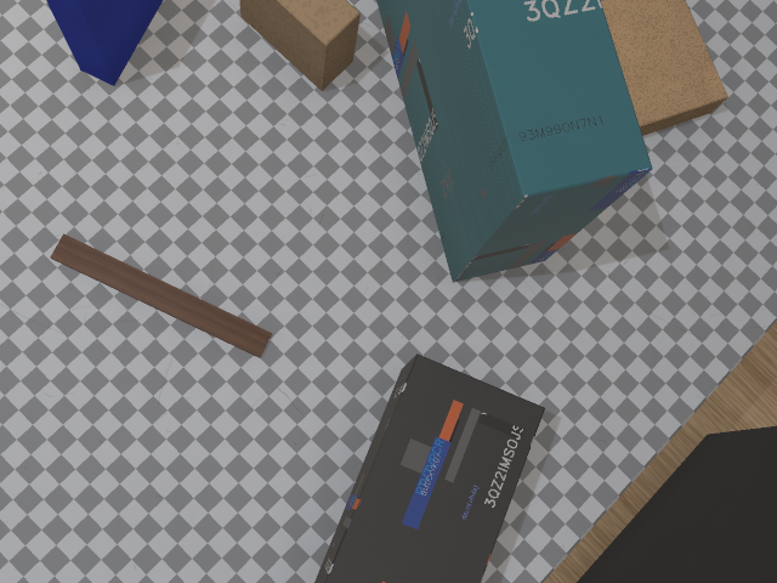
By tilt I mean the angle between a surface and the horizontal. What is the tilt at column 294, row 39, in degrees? 90
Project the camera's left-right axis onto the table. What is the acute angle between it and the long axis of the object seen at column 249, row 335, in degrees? 25
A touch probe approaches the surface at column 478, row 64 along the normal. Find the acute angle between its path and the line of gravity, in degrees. 89
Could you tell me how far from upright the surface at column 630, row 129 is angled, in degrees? 90
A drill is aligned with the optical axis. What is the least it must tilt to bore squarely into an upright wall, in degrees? 77
